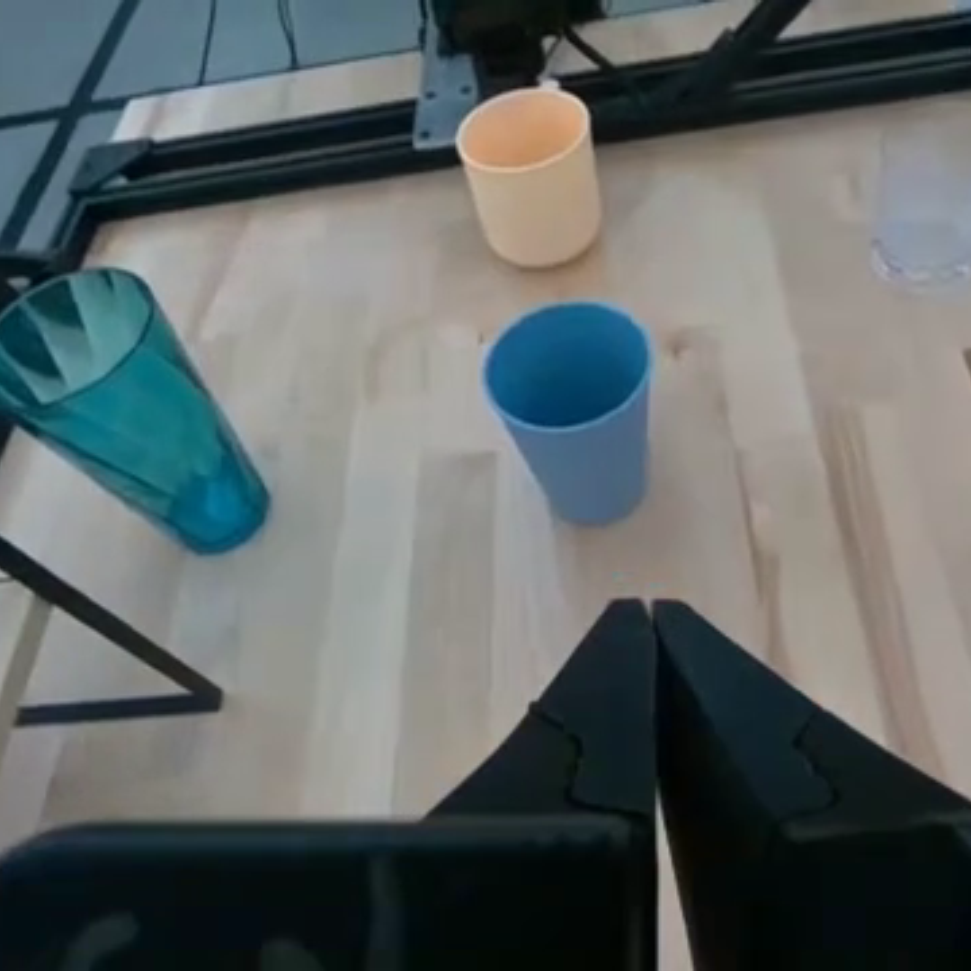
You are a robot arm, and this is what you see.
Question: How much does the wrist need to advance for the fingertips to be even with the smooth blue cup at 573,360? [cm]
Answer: 35.9

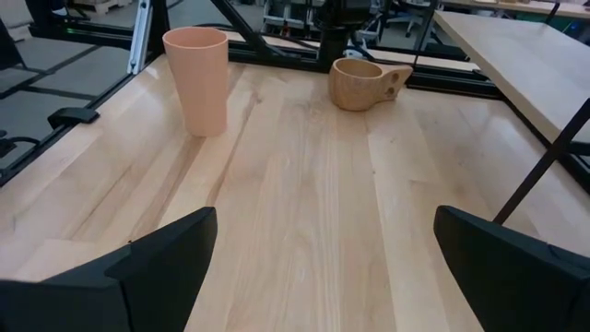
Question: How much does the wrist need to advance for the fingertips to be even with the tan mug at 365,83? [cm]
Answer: 40.0

